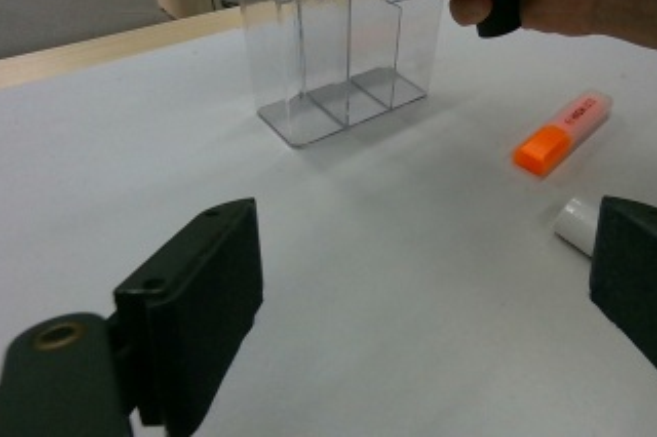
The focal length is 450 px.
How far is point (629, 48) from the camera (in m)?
0.481
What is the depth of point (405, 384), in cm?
19.4
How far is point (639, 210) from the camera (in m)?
0.087
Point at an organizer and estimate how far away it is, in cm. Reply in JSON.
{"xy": [339, 44], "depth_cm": 27.0}
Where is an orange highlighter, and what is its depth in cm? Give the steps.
Location: (584, 113)
Edge pixels: (552, 119), (576, 144)
Size in the image = √((576 − 552)² + (144 − 119)²) = 35 px
Real size ≈ 2.5 cm
Depth = focal length × real size ÷ size in the image = 450 × 2.5 ÷ 35 = 32.1 cm
